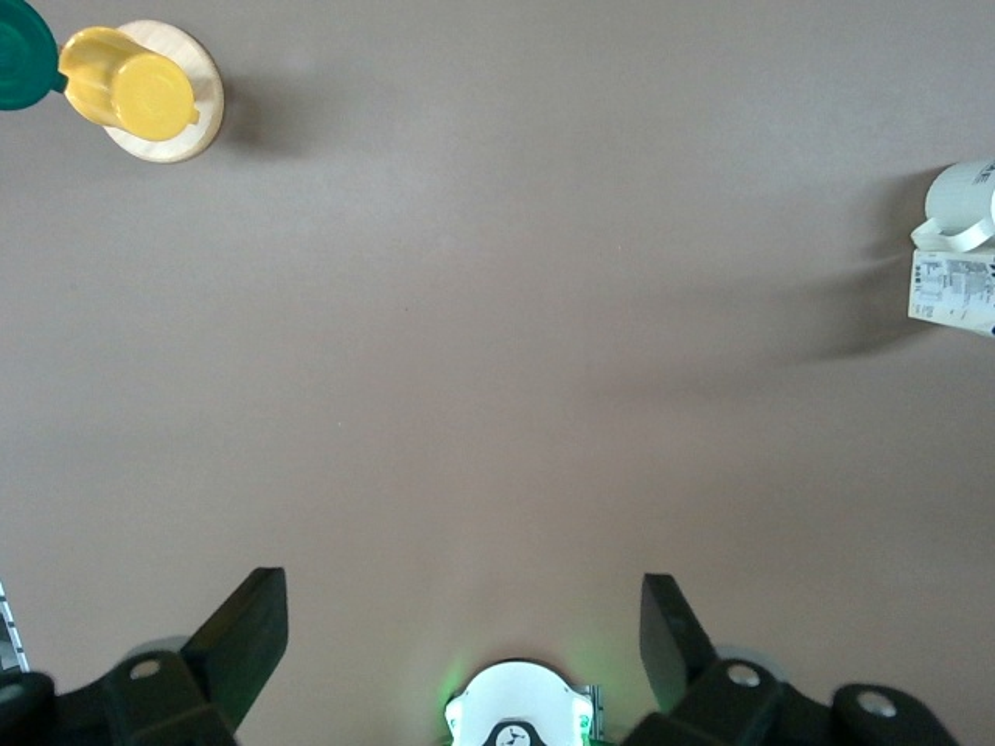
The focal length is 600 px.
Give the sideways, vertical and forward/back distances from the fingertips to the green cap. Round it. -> Left by 28 cm; up by 24 cm; forward by 23 cm
